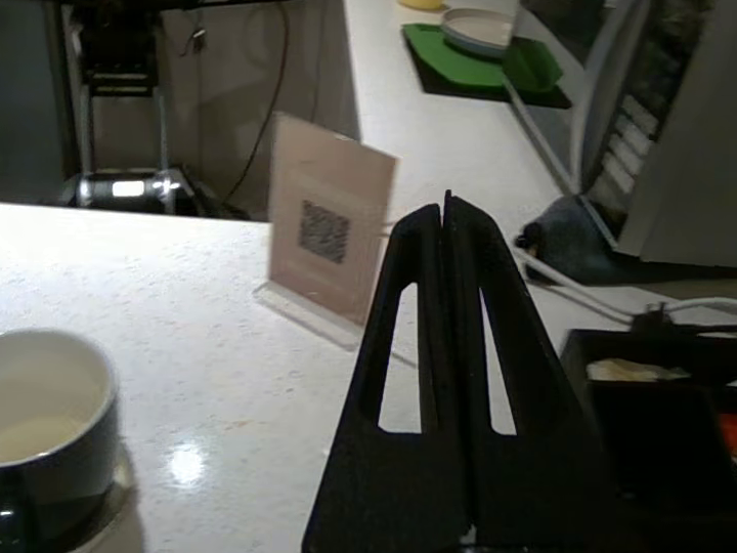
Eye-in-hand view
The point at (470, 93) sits 96.8cm from the camera.
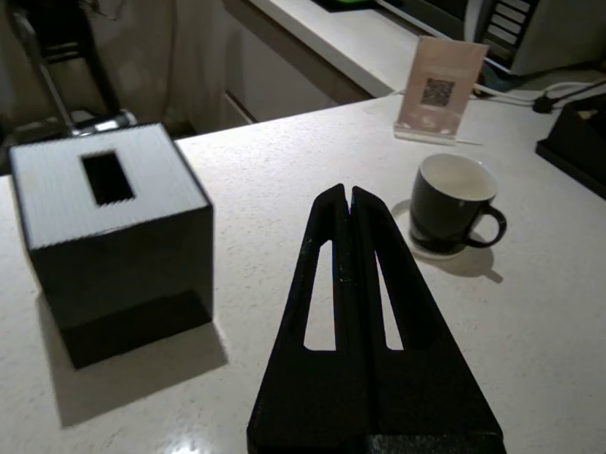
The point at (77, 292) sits 35.0cm from the camera.
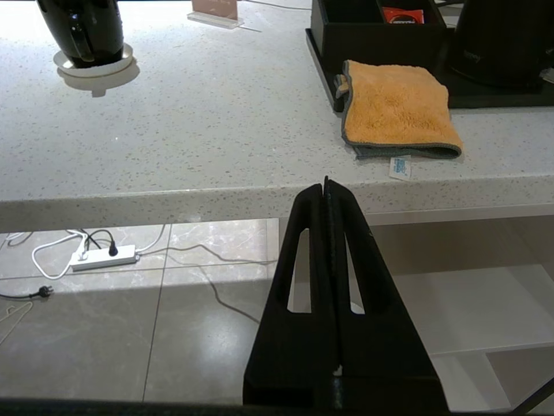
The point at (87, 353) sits 115.2cm from the camera.
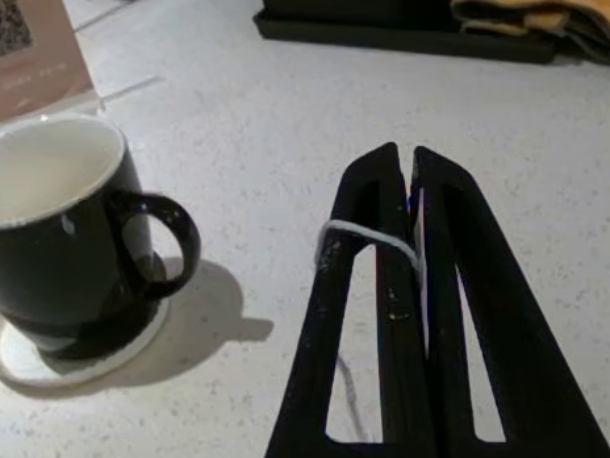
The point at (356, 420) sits 36.3cm from the camera.
